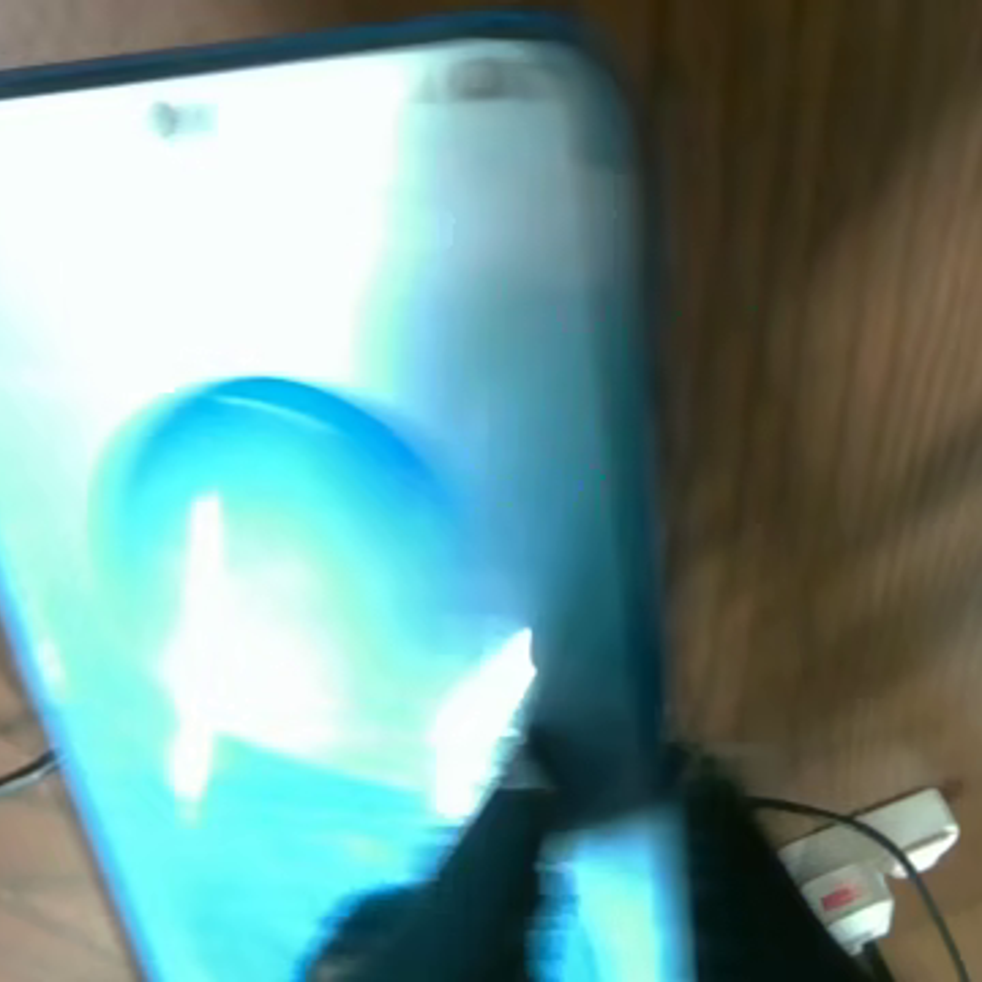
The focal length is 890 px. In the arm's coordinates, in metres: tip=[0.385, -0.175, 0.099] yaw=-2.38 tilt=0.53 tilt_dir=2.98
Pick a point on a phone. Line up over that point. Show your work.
Phone: at (257, 263)
Where the gripper would land: (604, 792)
Offset right in the image ≈ -0.021 m
Offset up in the image ≈ 0.043 m
Image right, in the arm's axes = (cos(yaw), sin(yaw)) = (cos(-2.38), sin(-2.38)) = (-0.724, -0.690)
Image up, in the arm's axes = (-sin(yaw), cos(yaw)) = (0.690, -0.724)
Move = offset right × image right + offset up × image up = -0.021 × (-0.724, -0.690) + 0.043 × (0.690, -0.724) = (0.045, -0.017) m
New position = tip + move = (0.385, -0.175) + (0.045, -0.017) = (0.430, -0.192) m
Length of the move = √(0.045² + (-0.017)²) = 0.048 m
Lined up already (within 0.02 m)? 0.048 ≥ 0.02, so no
